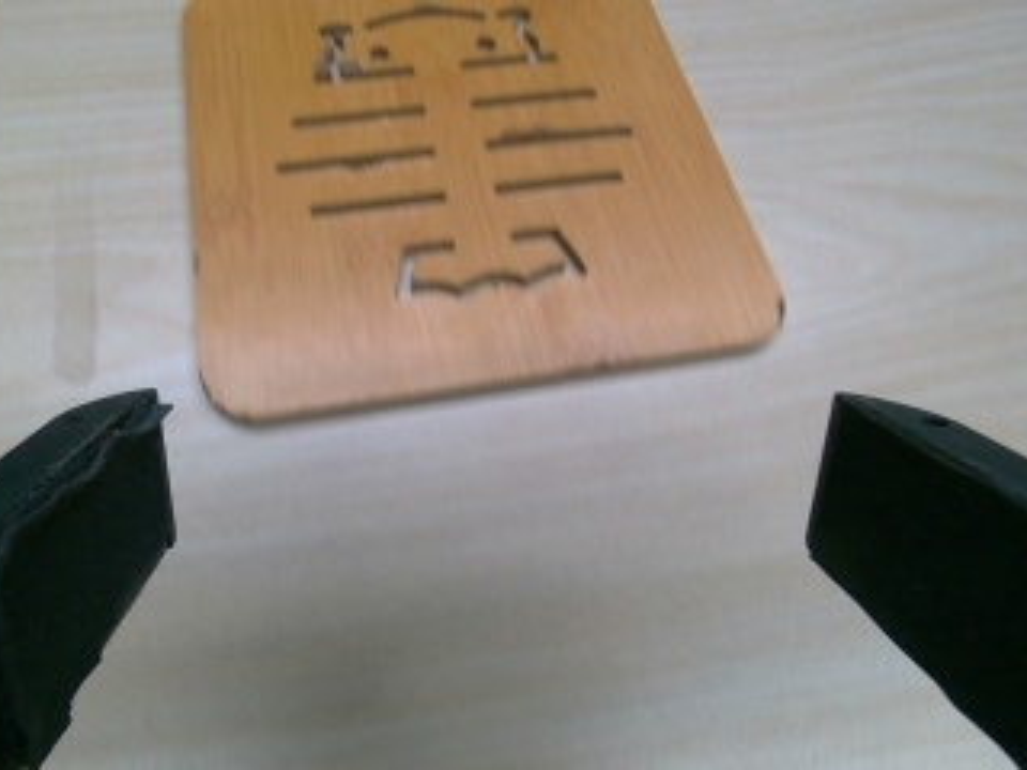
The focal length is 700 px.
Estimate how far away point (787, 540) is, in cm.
15.0
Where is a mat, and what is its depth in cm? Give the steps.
Position in the image: (470, 194)
Opposite edges: (193, 213), (732, 186)
Size in pixels = √((732 − 193)² + (213 − 186)²) = 540 px
Physical size ≈ 14.4 cm
Distance = focal length × physical size ÷ size in pixels = 700 × 14.4 ÷ 540 = 18.7 cm
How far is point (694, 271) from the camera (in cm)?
17.7
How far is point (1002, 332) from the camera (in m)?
0.174
